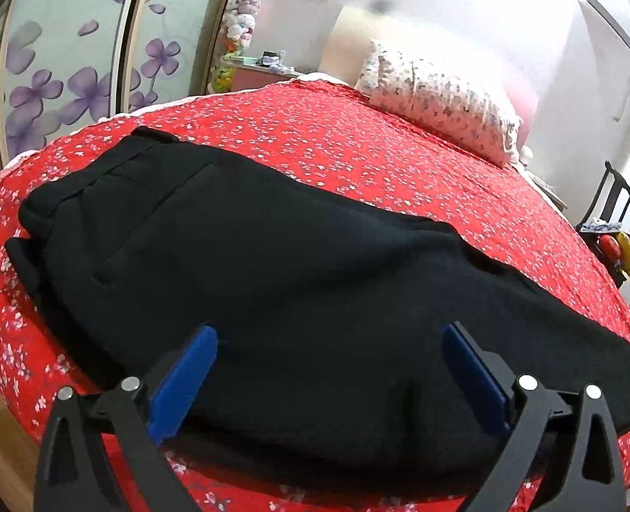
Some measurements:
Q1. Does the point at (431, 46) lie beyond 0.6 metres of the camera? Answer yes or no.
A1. yes

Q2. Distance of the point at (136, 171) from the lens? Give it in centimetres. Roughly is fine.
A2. 17 centimetres

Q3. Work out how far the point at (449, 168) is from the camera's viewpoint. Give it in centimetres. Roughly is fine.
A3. 64 centimetres

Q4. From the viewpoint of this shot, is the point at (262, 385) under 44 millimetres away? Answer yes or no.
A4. no

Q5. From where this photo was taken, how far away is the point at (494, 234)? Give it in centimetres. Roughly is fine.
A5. 38 centimetres

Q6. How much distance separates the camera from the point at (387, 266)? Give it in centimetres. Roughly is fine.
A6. 17 centimetres

